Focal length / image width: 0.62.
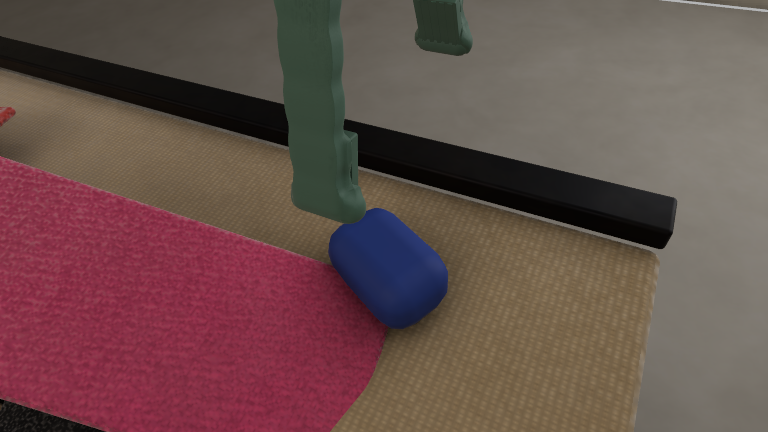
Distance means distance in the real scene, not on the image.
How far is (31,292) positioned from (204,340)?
0.113 m

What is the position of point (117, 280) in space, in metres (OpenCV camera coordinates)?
(-0.177, 0.043, 0.320)

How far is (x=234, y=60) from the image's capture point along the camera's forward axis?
202.7 centimetres

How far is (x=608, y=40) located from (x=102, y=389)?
2.036m

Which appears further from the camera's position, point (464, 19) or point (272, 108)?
point (272, 108)

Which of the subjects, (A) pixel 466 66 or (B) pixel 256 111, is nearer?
(B) pixel 256 111

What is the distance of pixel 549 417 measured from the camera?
295 mm

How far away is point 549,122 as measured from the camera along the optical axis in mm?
1584

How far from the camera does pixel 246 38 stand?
2139mm

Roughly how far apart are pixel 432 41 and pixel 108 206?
0.251 meters

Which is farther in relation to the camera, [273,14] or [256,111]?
[273,14]

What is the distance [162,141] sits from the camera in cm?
50.9

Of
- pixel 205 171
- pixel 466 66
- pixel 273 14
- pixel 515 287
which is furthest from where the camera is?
pixel 273 14

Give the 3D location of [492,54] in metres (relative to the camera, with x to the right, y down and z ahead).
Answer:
(0.422, -0.628, 1.872)

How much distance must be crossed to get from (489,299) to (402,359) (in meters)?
0.078

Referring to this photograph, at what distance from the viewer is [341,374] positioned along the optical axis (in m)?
0.319

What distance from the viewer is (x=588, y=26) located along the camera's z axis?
76.23 inches

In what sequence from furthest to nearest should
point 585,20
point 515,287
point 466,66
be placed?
point 585,20 → point 466,66 → point 515,287

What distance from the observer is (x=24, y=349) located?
292 mm

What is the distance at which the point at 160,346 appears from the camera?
306mm

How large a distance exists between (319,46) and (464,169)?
0.881ft

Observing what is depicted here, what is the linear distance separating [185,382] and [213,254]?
86 millimetres

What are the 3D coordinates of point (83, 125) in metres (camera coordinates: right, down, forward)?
(-0.338, -0.102, 0.542)
